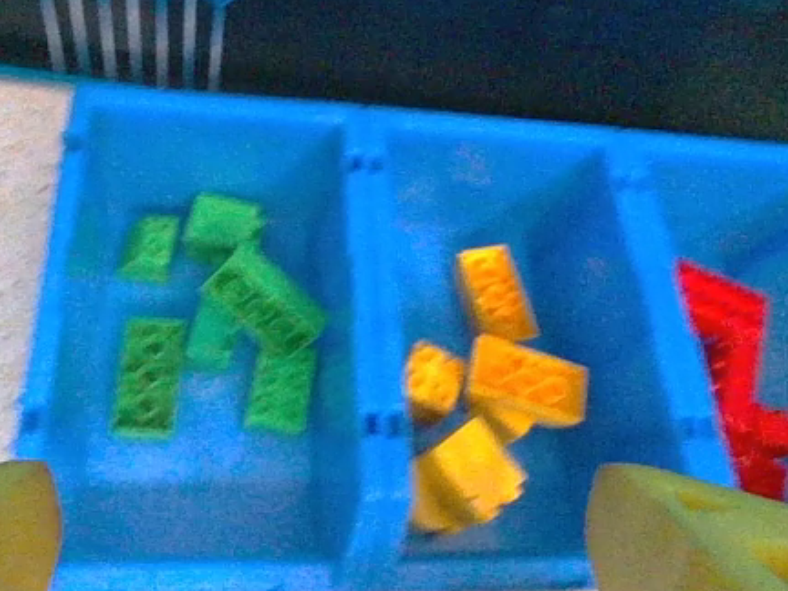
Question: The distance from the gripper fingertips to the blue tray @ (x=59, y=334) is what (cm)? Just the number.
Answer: 23.8

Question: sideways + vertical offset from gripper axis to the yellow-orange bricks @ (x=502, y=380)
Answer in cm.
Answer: right: 9.9, down: 17.0

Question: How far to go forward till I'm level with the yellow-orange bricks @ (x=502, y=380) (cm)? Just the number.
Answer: 24.4

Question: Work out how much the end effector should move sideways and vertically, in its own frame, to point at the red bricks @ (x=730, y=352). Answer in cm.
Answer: right: 25.6, down: 18.9

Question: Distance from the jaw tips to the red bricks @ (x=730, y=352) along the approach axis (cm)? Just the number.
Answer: 29.7

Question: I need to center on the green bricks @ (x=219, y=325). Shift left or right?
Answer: left

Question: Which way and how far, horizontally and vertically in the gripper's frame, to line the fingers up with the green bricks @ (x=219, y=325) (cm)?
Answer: left: 5.7, down: 15.0

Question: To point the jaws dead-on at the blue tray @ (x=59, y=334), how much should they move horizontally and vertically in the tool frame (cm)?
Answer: left: 11.2, down: 10.1

